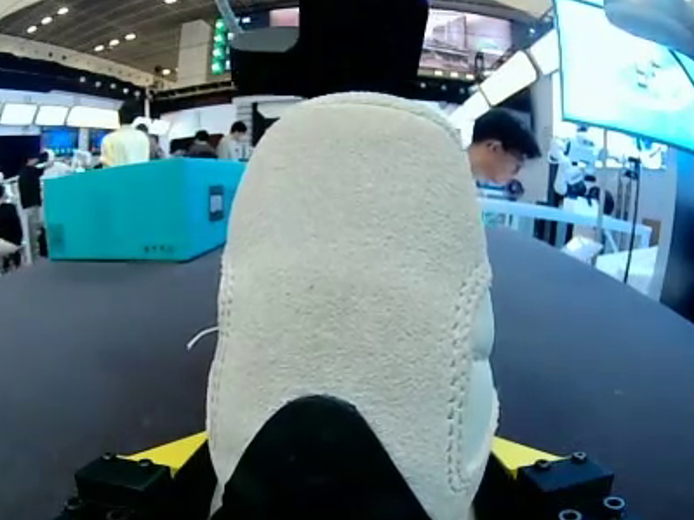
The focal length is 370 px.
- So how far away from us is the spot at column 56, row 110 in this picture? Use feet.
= 15.9
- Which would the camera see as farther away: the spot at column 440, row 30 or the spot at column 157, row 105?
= spot at column 157, row 105
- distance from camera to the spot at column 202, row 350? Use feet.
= 0.7
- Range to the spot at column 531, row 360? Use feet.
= 0.7
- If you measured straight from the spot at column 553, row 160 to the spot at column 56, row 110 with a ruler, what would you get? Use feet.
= 25.0
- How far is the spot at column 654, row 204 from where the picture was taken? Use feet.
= 7.1
